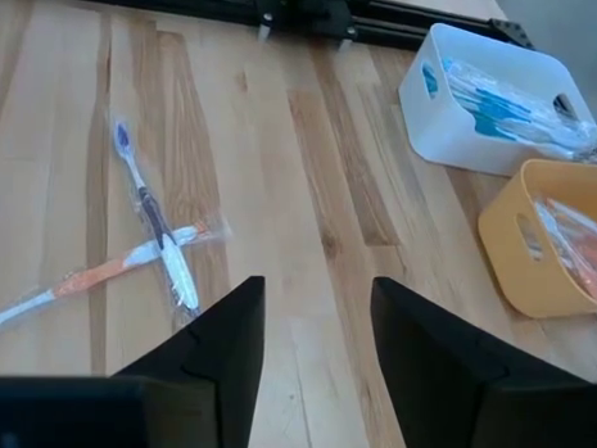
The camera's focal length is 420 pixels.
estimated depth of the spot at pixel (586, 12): 3320mm.
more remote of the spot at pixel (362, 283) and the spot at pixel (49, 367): The spot at pixel (362, 283).
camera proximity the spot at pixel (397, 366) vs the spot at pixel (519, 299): The spot at pixel (397, 366).
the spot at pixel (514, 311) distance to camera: 409mm.
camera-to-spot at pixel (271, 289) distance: 336mm.
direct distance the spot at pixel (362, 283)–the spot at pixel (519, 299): 154mm.
